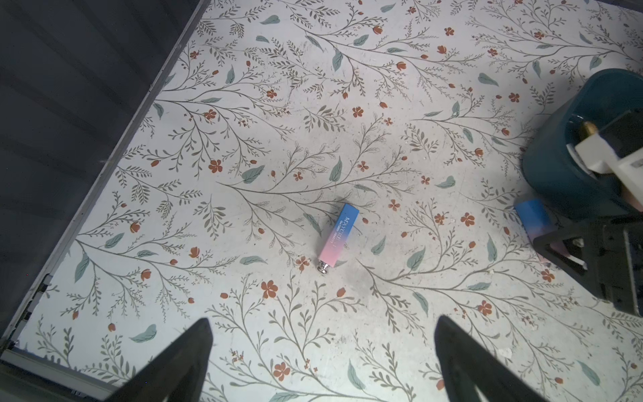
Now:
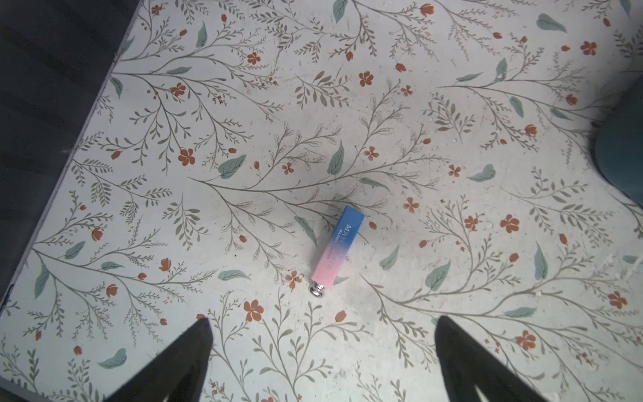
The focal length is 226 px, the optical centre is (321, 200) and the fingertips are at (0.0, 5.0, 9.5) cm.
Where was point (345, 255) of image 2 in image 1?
[344, 243]
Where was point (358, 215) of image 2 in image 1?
[354, 211]
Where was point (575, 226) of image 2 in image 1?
[514, 221]
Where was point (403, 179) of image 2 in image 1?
[387, 185]
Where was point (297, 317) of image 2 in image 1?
[306, 294]
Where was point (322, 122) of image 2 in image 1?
[325, 142]
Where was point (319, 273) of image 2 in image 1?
[323, 258]
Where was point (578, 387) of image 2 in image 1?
[525, 343]
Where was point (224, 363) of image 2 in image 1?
[243, 334]
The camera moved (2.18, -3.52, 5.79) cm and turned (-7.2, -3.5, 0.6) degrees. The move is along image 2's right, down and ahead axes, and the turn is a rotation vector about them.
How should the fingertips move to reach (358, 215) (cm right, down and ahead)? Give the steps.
In image 1: (354, 211)
Lens distortion: small
Without the rotation = (354, 211) rotated by (7.2, 3.5, -0.6) degrees = (368, 182)
Shift in y = 182 − 215 = -33 px
Pixels from centre = 182 − 200 = -18 px
Depth = (focal length × move down − pixels from centre × move ahead) / shift = (226 × (-3.52) − (-18) × 5.79) / (-33) = (-795.52 − (-104.22)) / (-33) = -691.3 / (-33) = 20.9 cm
Right of the camera = (x − centre x) × depth / focal length = (358 − 321) × 20.9 / 226 = 3.4 cm
Down from the camera = (y − centre y) × depth / focal length = (215 − 200) × 20.9 / 226 = 1.4 cm
From the fingertips = (right, down, depth) − fingertips = (3.4, 1.4, 20.9) − (0.0, 5.0, 9.5) = (3.4, -3.6, 11.4) cm
Would closing now pinch that exact spot? no
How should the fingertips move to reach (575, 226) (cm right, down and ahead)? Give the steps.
In image 1: (514, 221)
Lens distortion: small
Without the rotation = (514, 221) rotated by (7.2, 3.5, -0.6) degrees = (539, 191)
Shift in x = 539 − 575 = -36 px
Pixels from centre = 539 − 321 = 218 px
Depth = (focal length × move right − pixels from centre × move ahead) / shift = (226 × 2.18 − 218 × 5.79) / (-36) = (492.68 − 1262.22) / (-36) = -769.54 / (-36) = 21.4 cm
Right of the camera ≈ 24.1 cm
Down from the camera ≈ 2.3 cm
From the fingertips = (right, down, depth) − fingertips = (24.1, 2.3, 21.4) − (0.0, 5.0, 9.5) = (24.1, -2.7, 11.9) cm
Would closing now pinch that exact spot? no
